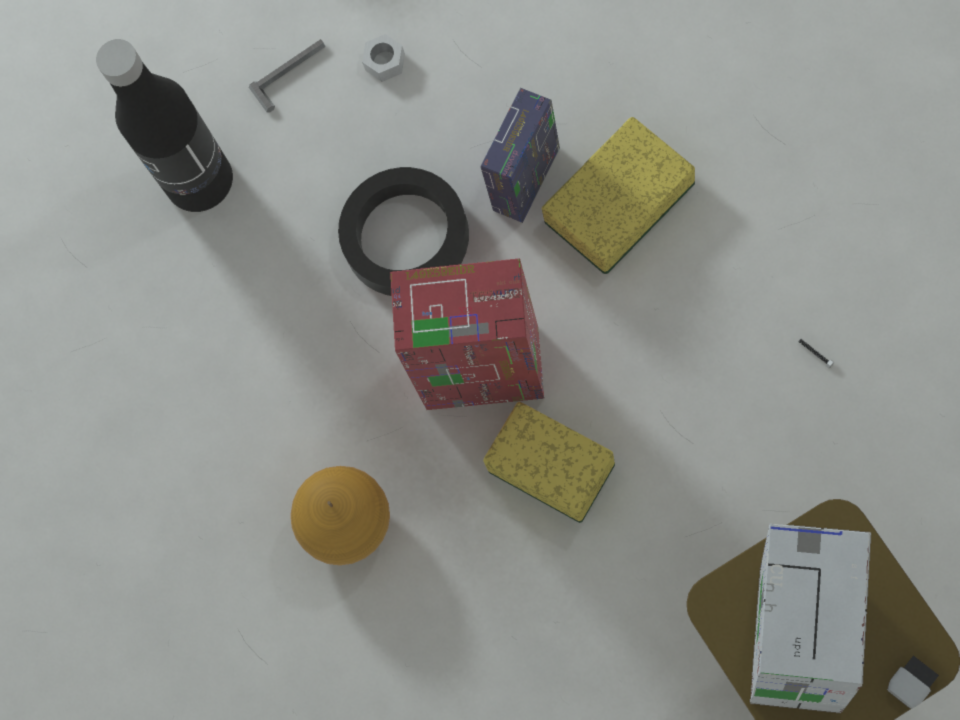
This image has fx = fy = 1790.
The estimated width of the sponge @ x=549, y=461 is 0.2 feet.
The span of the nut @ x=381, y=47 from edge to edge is 0.1 feet.
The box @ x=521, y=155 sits 4.6 feet from the camera.
